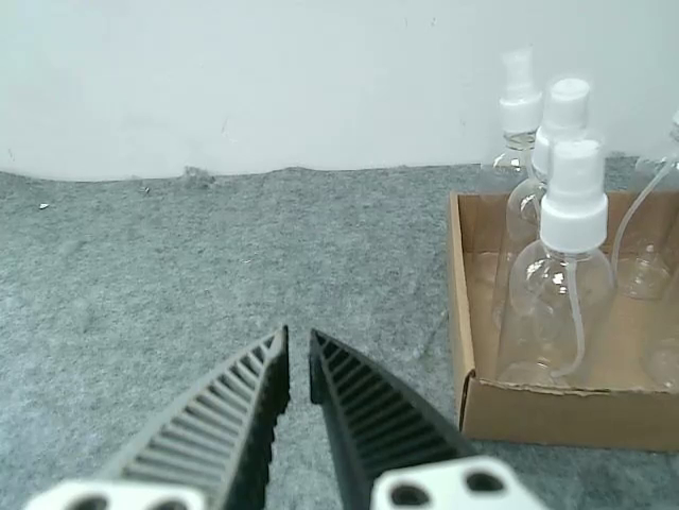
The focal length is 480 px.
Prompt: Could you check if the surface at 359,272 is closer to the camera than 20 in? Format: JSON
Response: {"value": true}

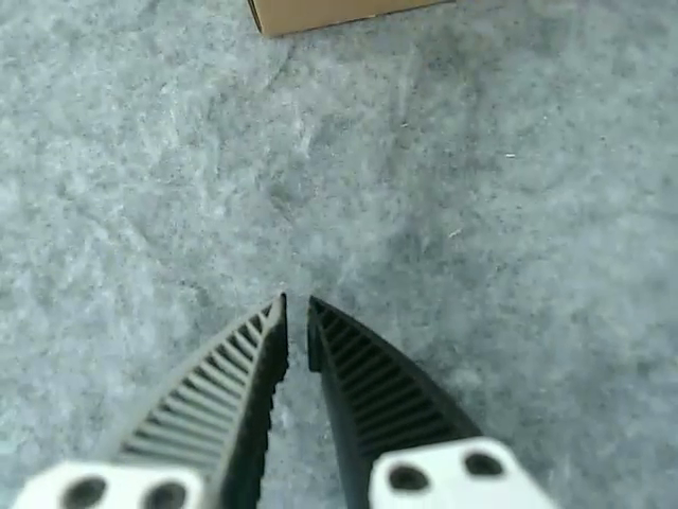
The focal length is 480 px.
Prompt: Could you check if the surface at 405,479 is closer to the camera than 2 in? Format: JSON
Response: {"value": false}

